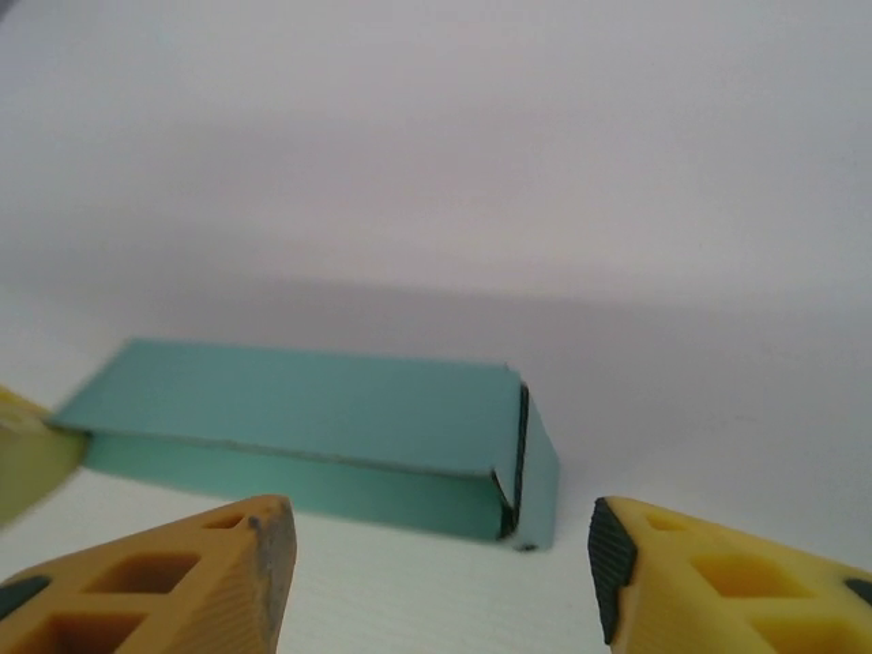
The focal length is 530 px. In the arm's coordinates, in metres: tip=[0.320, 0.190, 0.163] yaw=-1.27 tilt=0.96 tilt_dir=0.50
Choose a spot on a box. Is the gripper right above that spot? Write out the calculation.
Box: pixel (433, 446)
Going straight down, the gripper lands at: (540, 568)
Error right in the image ≈ -0.013 m
Error up in the image ≈ 0.025 m
Image right, in the arm's axes = (cos(yaw), sin(yaw)) = (cos(-1.27), sin(-1.27)) = (0.296, -0.955)
Image up, in the arm's axes = (-sin(yaw), cos(yaw)) = (0.955, 0.296)
Move = error right * image right + error up * image up = -0.013 * (0.296, -0.955) + 0.025 * (0.955, 0.296) = (0.020, 0.020) m
Goal = tip + move = (0.320, 0.190) + (0.020, 0.020) = (0.340, 0.210) m
Distance to move = sqrt(0.020^2 + 0.020^2) = 0.028 m
Lined up (within 0.02 m)? 0.028 >= 0.02, so no
